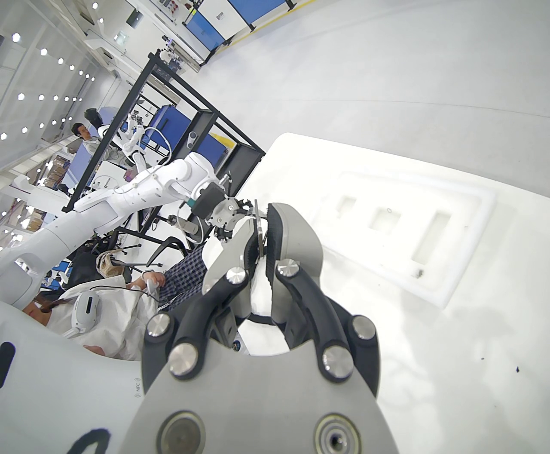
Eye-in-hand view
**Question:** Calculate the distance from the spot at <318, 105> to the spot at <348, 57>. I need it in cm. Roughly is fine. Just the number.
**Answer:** 50

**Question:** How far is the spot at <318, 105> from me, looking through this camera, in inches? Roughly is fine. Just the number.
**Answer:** 66

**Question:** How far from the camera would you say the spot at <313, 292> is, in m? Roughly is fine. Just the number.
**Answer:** 0.08

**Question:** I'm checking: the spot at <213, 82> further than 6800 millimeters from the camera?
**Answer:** no

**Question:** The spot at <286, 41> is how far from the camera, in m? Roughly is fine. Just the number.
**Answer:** 2.65

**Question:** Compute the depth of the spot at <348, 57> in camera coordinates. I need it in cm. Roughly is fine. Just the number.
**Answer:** 166

